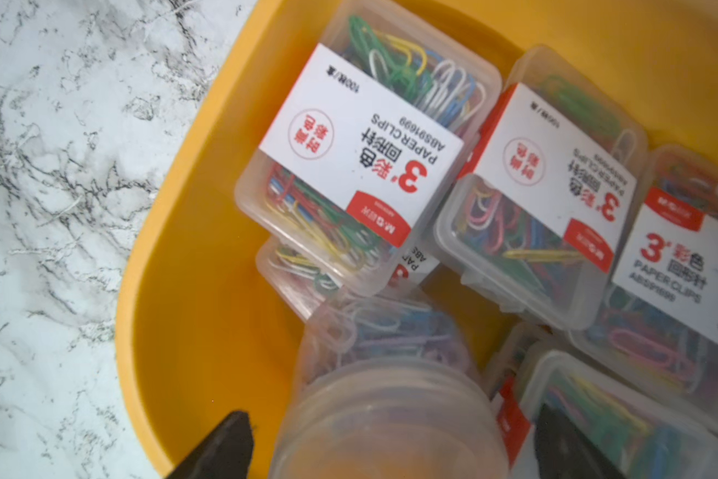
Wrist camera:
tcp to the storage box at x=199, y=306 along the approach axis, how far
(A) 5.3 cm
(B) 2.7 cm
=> (B)
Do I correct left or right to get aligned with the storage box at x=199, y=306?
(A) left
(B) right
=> (A)
